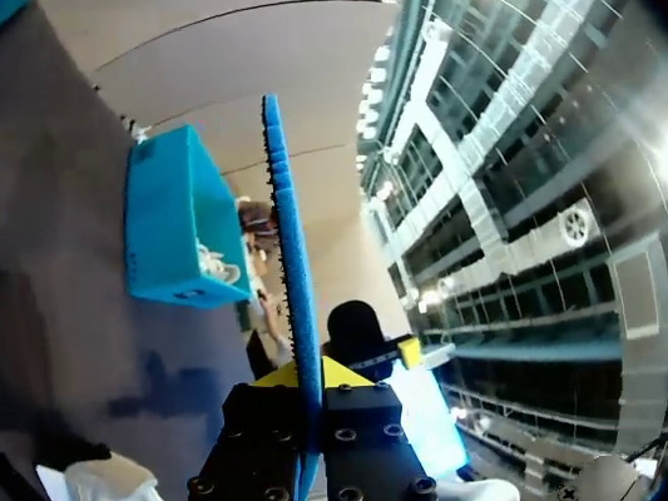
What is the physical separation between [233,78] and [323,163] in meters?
1.25

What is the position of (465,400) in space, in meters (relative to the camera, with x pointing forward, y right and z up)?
(6.839, 4.365, -4.785)

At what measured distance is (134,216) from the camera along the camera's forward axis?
353mm

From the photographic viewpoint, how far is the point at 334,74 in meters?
1.62

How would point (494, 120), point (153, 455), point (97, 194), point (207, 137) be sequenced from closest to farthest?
point (153, 455), point (97, 194), point (207, 137), point (494, 120)

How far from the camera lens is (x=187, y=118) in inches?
62.69

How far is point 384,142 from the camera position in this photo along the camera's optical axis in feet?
25.67

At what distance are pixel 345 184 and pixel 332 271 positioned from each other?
894mm

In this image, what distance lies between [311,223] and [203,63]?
6.229ft

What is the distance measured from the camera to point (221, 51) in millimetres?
1160

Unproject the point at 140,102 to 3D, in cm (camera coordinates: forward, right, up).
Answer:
(123.0, -128.3, 103.0)

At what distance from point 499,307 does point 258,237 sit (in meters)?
6.45

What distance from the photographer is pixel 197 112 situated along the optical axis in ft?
5.17

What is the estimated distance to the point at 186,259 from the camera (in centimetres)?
34.4

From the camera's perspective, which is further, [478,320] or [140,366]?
[478,320]

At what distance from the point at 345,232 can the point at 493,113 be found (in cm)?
447.0

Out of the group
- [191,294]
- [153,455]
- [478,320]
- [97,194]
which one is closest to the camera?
[153,455]

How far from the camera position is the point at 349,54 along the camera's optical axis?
145.7 cm

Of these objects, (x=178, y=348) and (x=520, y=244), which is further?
(x=520, y=244)

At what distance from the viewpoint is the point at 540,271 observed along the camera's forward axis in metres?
4.61

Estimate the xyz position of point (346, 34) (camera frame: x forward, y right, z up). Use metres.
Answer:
(1.274, 0.108, 1.377)

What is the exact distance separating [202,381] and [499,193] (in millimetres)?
6700

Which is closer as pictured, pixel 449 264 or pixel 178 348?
pixel 178 348
